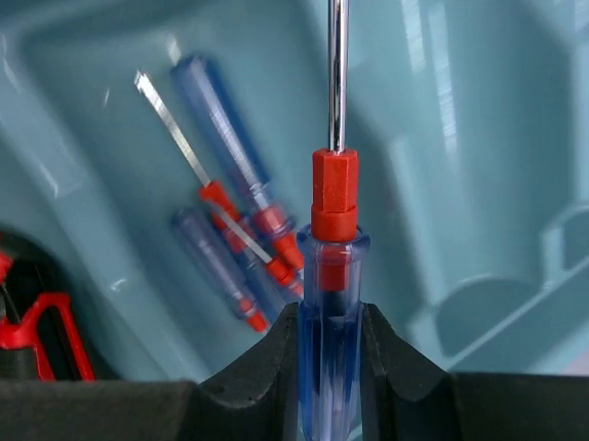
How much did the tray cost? Can't tell from the photo
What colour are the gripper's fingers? Black
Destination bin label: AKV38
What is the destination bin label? The destination bin label is AKV38.
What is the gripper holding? A screwdriver
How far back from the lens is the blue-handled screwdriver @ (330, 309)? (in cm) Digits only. 12.2
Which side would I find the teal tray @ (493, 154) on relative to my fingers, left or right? right
